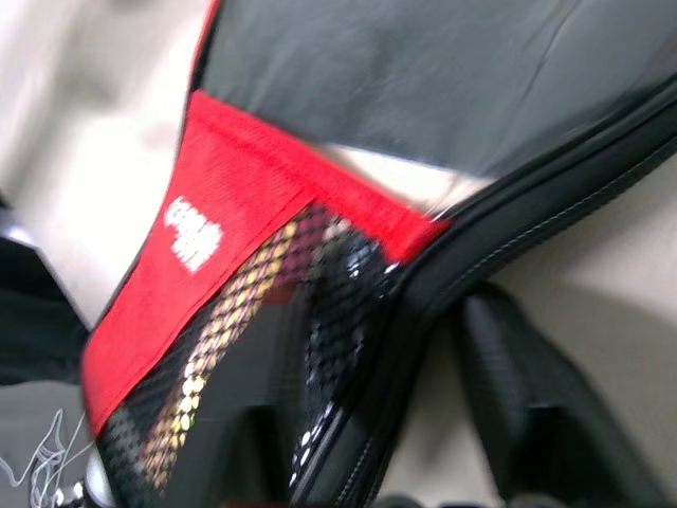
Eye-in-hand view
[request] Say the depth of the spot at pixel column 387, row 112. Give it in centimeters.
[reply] Maybe 10.3 cm.
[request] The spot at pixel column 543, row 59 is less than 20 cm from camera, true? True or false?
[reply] true
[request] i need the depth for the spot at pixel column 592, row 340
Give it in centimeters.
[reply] Close to 8.5 cm.
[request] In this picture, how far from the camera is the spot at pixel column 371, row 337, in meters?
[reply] I'd say 0.084 m.
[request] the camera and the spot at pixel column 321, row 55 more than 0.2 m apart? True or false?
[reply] false
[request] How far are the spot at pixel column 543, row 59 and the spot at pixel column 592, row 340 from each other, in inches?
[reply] That's roughly 2.5 in.
